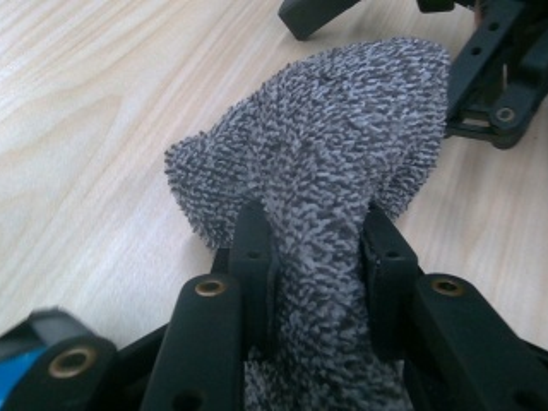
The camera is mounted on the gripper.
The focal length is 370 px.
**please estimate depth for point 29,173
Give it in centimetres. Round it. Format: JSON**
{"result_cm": 14}

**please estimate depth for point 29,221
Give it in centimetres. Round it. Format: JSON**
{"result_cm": 14}

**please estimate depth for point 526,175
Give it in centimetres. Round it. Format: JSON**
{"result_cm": 19}

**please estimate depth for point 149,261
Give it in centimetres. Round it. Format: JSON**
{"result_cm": 14}

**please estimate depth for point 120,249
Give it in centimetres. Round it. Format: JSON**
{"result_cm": 14}

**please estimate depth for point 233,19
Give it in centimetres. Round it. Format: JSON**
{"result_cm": 20}

